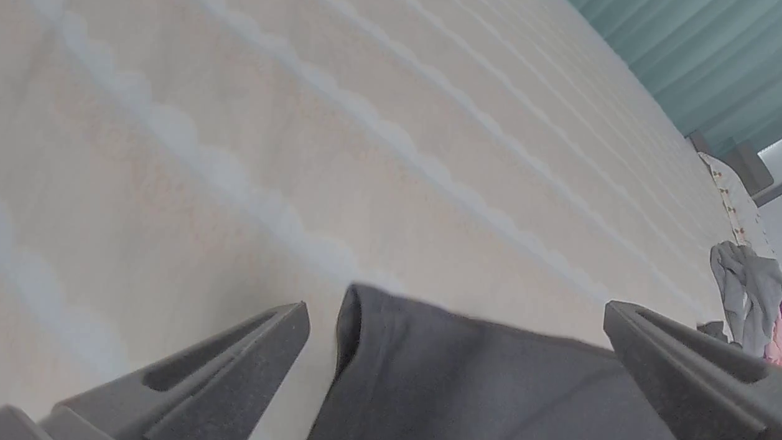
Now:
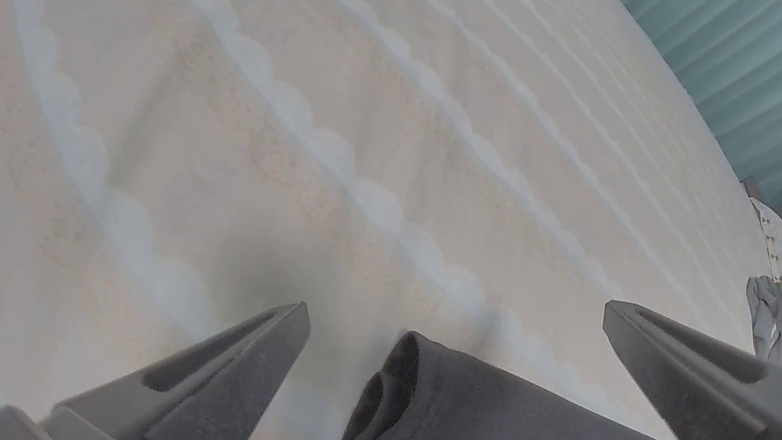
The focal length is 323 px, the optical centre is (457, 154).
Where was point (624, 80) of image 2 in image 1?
[548, 66]
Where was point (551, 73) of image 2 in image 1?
[443, 88]
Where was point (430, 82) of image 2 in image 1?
[236, 168]
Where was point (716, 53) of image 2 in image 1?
[646, 13]
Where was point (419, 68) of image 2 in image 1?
[219, 150]
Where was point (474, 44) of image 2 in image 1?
[319, 80]
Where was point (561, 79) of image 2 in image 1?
[459, 91]
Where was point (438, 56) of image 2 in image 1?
[252, 120]
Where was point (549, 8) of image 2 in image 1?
out of view
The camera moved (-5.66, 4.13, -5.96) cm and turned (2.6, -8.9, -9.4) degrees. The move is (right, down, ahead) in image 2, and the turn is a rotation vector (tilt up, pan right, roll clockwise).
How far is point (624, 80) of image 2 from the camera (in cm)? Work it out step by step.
Match in image 1: (548, 66)
Lens distortion: too large to triangulate
Depth by eye ≈ 46.7 cm
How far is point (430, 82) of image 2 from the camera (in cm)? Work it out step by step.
Match in image 1: (236, 168)
Lens distortion: too large to triangulate
Depth by eye ≈ 19.1 cm
